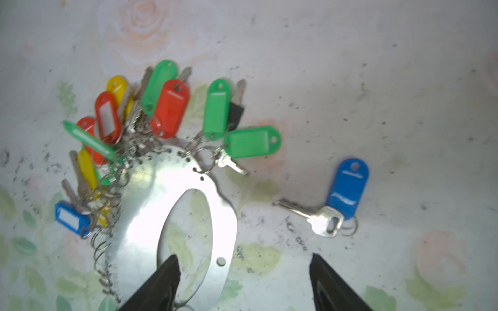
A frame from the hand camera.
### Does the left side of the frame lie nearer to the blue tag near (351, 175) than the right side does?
no

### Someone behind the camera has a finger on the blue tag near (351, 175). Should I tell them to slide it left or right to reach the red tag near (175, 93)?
left

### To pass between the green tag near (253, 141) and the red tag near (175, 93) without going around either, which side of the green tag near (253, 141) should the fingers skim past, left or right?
left

